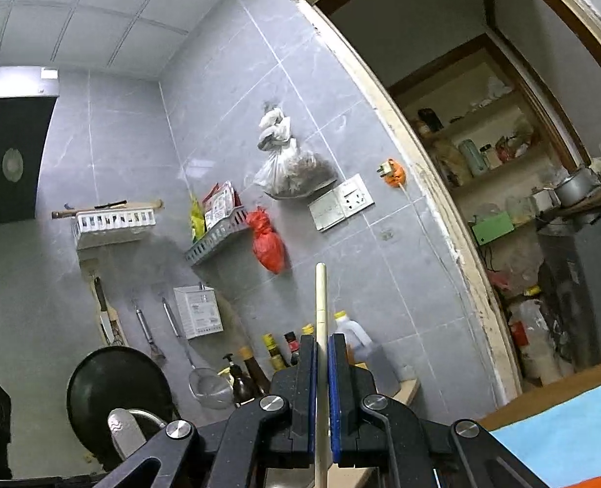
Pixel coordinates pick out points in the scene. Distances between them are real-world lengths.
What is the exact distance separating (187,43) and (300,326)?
132.1cm

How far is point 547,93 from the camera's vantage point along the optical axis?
1.125 meters

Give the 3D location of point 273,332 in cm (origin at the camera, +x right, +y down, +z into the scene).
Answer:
(-8.9, 28.7, 94.5)

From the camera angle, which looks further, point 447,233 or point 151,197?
point 151,197

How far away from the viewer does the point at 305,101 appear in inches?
31.31

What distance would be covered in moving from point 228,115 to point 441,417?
116.4 centimetres

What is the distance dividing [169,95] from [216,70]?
33.7 centimetres

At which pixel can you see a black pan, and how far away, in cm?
[118,396], 56.3 cm

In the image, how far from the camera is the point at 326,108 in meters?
0.764

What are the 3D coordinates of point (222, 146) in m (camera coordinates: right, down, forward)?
(-0.276, -0.347, 0.997)

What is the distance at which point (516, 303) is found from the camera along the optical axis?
136.9 cm

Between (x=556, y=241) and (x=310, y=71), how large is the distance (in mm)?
1088

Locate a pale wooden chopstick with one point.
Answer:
[321, 297]

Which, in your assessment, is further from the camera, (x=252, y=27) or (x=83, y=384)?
(x=252, y=27)

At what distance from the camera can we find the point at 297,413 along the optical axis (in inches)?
2.84

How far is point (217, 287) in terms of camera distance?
1.034 meters

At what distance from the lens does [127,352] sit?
636mm

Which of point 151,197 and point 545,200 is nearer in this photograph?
point 151,197

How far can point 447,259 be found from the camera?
0.634m
